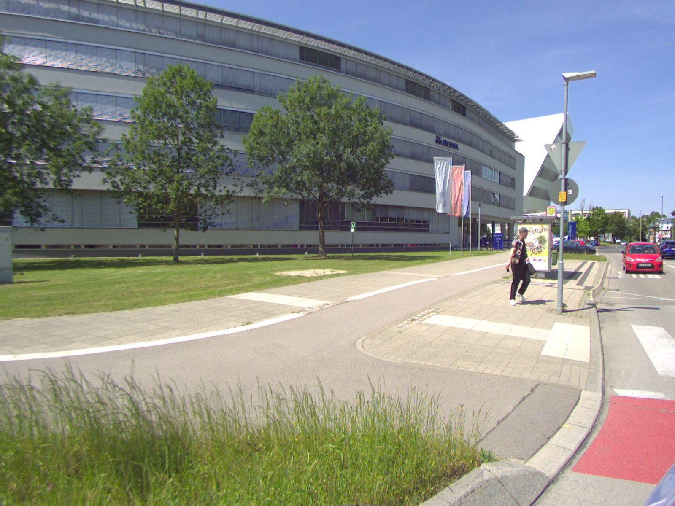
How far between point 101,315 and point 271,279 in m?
5.83

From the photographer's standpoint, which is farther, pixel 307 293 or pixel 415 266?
pixel 415 266

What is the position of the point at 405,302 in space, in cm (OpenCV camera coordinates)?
(156, 107, 945)

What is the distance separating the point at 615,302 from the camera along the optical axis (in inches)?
420

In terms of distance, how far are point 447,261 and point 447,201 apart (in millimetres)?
8319

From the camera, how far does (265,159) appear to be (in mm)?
28709

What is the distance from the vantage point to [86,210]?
102 feet

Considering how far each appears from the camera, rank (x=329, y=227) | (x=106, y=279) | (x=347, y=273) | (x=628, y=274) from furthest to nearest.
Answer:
(x=329, y=227), (x=628, y=274), (x=347, y=273), (x=106, y=279)

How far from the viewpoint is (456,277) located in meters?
15.2

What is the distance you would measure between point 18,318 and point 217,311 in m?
3.36

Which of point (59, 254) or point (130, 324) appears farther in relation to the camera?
point (59, 254)

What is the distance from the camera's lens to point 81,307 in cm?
857

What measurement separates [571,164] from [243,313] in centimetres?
754

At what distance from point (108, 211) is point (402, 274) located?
25.3m

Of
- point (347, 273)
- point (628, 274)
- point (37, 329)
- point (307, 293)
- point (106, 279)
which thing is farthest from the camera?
point (628, 274)

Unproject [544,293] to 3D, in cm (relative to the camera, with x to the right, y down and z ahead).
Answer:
(550, 103, 1086)

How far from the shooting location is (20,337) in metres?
6.39

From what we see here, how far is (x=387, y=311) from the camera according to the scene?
8412mm

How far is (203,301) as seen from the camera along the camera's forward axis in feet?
30.6

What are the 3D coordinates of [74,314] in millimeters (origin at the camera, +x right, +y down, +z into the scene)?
(-4816, 1090, 7934)

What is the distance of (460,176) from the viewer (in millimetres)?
33685

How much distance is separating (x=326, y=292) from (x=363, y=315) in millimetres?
3002
